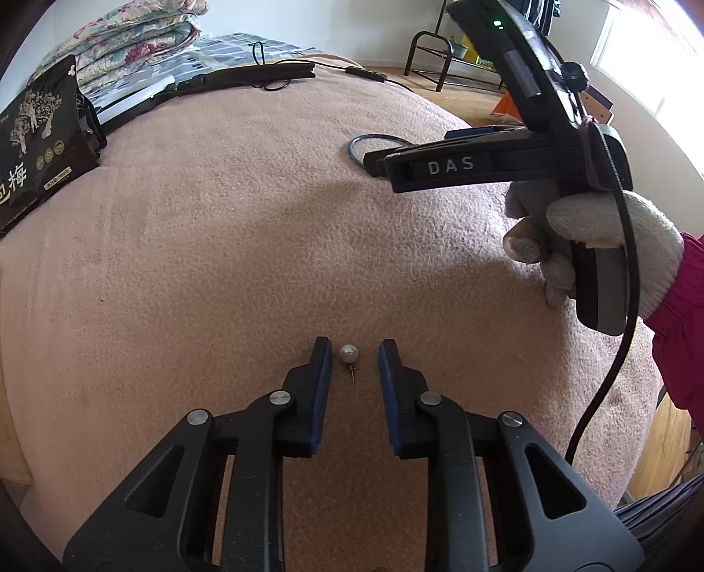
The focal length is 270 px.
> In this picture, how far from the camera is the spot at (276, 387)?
109 mm
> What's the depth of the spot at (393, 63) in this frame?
1553 mm
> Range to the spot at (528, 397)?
119 mm
